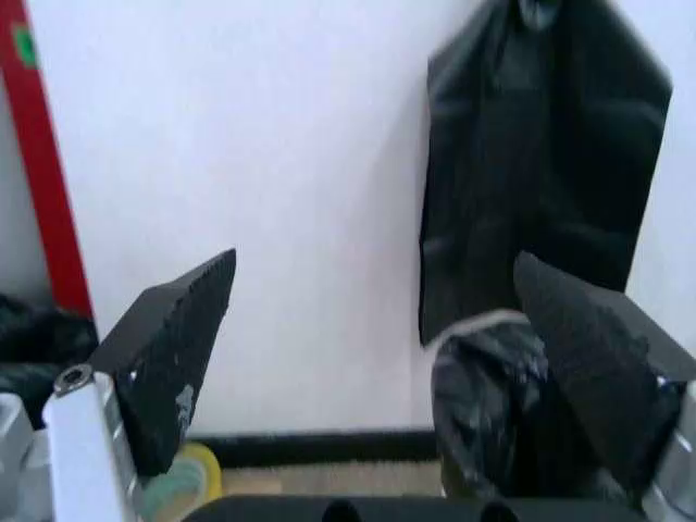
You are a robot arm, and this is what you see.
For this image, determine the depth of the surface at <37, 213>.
approx. 620 mm
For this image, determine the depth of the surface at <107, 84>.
approx. 432 mm
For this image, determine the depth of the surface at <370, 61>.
approx. 432 mm
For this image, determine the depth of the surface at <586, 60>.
approx. 401 mm
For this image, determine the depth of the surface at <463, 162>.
approx. 429 mm
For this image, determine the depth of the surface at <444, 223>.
approx. 444 mm
